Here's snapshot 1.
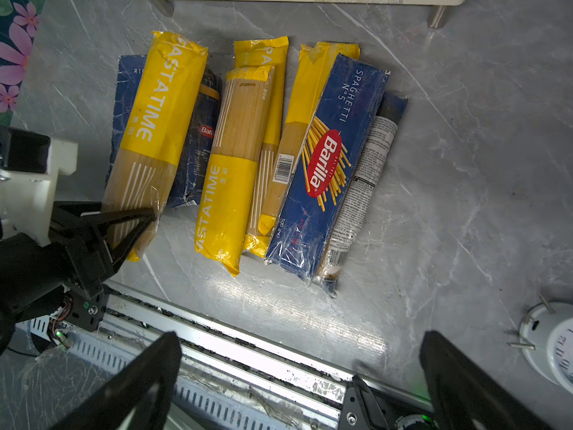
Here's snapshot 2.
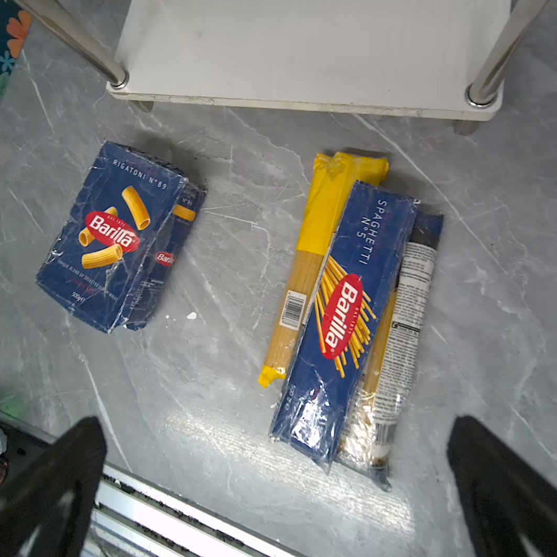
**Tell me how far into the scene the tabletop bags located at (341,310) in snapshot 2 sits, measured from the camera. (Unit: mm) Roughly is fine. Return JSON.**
{"estimate_mm": 354}

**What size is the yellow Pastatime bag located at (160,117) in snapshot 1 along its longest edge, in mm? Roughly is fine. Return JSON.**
{"estimate_mm": 207}

